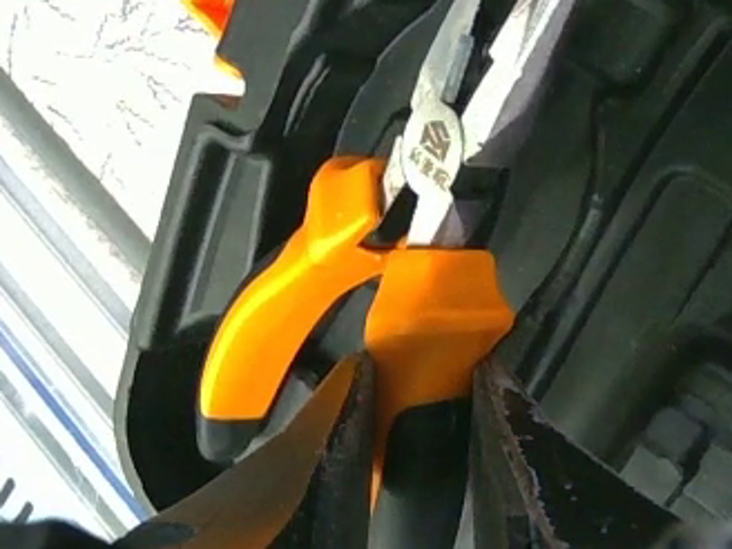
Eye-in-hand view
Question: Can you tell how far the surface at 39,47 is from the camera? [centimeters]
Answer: Estimated at 25.2 cm.

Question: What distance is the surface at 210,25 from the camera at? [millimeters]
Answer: About 206 mm from the camera.

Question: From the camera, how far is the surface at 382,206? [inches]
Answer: About 5.8 in.

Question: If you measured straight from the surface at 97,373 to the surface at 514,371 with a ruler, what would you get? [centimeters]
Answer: Estimated: 14.4 cm.

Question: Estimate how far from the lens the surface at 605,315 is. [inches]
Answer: I'd estimate 6.7 in.

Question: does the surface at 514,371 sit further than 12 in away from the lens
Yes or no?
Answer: No

